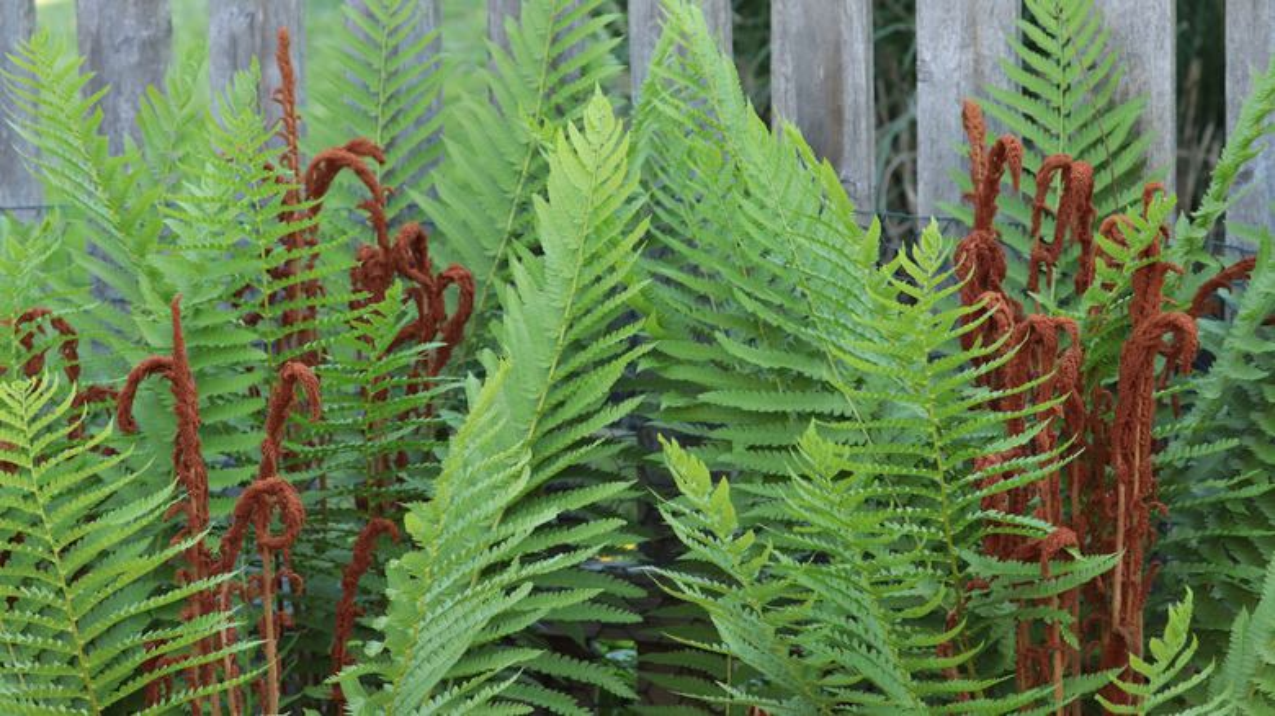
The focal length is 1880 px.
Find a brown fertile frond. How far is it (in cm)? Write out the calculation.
Pixel: (185, 422)
Edge pixels: (175, 298), (198, 530)
Span in pixels = √((198 − 175)² + (530 − 298)²) = 233 px
Actual span ≈ 22.2 cm
Distance = focal length × actual span ÷ span in pixels = 1880 × 22.2 ÷ 233 = 179.1 cm
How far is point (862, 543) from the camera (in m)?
1.767
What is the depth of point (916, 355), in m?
1.779
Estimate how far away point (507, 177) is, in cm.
263.8
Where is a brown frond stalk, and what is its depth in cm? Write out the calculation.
Pixel: (348, 597)
Edge pixels: (335, 710), (375, 519)
Span in pixels = √((375 − 335)² + (710 − 519)²) = 195 px
Actual span ≈ 19.7 cm
Distance = focal length × actual span ÷ span in pixels = 1880 × 19.7 ÷ 195 = 189.9 cm
